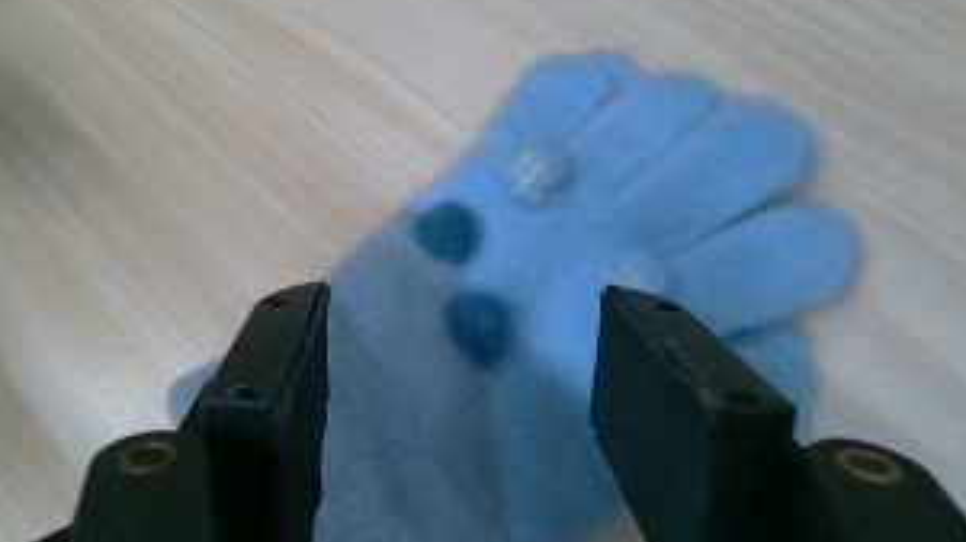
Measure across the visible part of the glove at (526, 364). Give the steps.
Physical size ≈ 7.6 cm
Endpoints: (434, 181), (606, 521)
Size in the image = sqrt((606 - 434)^2 + (521 - 181)^2) = 381 px
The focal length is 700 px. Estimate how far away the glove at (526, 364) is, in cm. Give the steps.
Depth = focal length * physical size / size in the image = 700 * 7.6 / 381 = 14.0 cm
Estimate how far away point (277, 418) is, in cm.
7.2
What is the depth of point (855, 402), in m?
0.13
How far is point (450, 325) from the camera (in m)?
0.14
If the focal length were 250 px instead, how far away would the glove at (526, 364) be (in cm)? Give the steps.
Depth = focal length * physical size / size in the image = 250 * 7.6 / 381 = 5.0 cm
